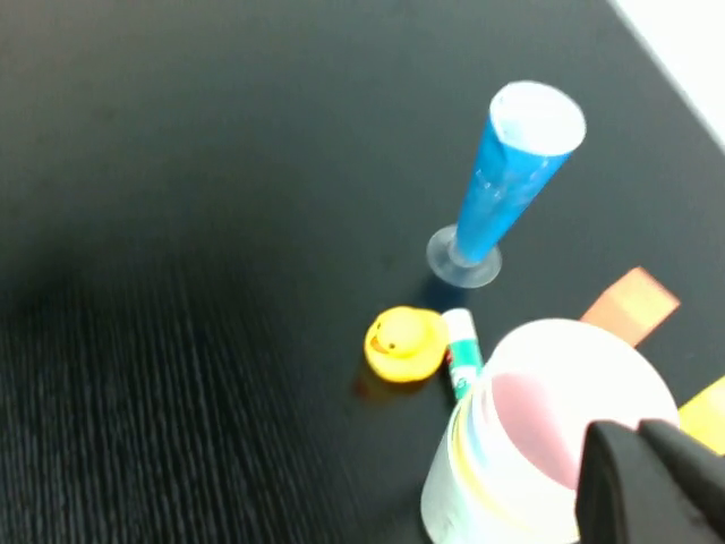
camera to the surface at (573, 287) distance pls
I'd say 46.4 cm.
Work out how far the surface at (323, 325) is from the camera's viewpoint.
Roughly 41.0 cm from the viewpoint.
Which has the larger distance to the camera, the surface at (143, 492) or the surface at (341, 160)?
The surface at (341, 160) is farther.
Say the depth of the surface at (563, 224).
The surface at (563, 224) sits about 49.5 cm away.
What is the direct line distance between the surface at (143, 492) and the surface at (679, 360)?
About 33.4 cm.
